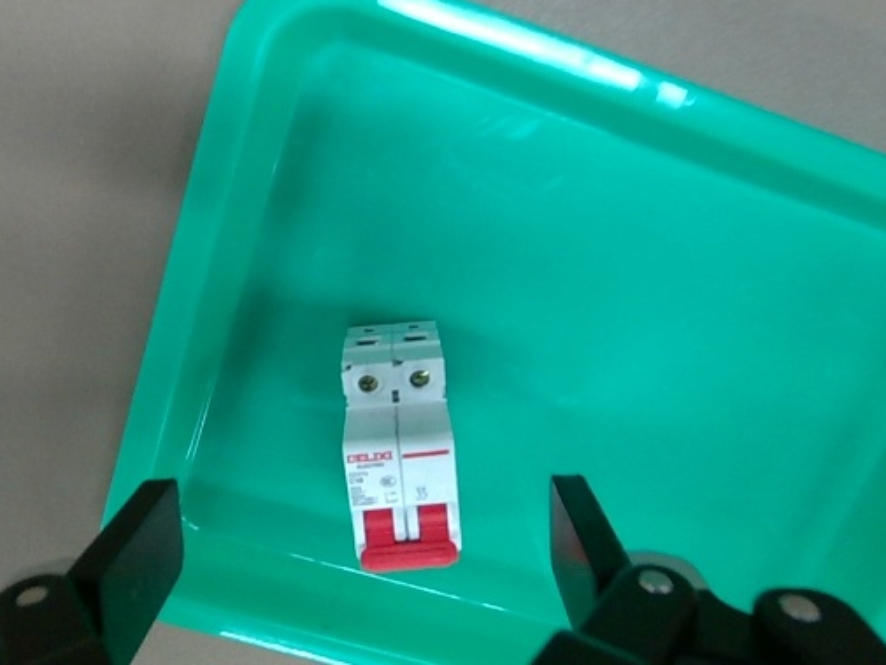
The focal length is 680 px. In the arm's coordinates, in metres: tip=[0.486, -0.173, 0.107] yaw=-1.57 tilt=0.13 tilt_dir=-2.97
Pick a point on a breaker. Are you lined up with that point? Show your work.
Breaker: at (399, 450)
Going straight down, the gripper lands at: (371, 369)
Offset right in the image ≈ 0.009 m
Offset up in the image ≈ -0.017 m
Image right, in the arm's axes = (cos(yaw), sin(yaw)) = (cos(-1.57), sin(-1.57)) = (0.001, -1.000)
Image up, in the arm's axes = (-sin(yaw), cos(yaw)) = (1.000, 0.001)
Move = offset right · image right + offset up · image up = 0.009 · (0.001, -1.000) + (-0.017) · (1.000, 0.001) = (-0.017, -0.009) m
Target = tip + move = (0.486, -0.173) + (-0.017, -0.009) = (0.469, -0.182) m
Length of the move = √((-0.017)² + (-0.009)²) = 0.019 m
Lined up (within 0.02 m)? 0.019 < 0.02, so yes
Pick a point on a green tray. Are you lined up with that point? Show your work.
Green tray: at (695, 297)
Going straight down, the gripper lands at: (371, 369)
Offset right in the image ≈ 0.128 m
Offset up in the image ≈ 0.011 m
Image right, in the arm's axes = (cos(yaw), sin(yaw)) = (cos(-1.57), sin(-1.57)) = (0.001, -1.000)
Image up, in the arm's axes = (-sin(yaw), cos(yaw)) = (1.000, 0.001)
Move = offset right · image right + offset up · image up = 0.128 · (0.001, -1.000) + 0.011 · (1.000, 0.001) = (0.011, -0.128) m
Target = tip + move = (0.486, -0.173) + (0.011, -0.128) = (0.497, -0.301) m
Length of the move = √(0.011² + (-0.128)²) = 0.128 m
Lined up (within 0.02 m)? 0.128 ≥ 0.02, so no
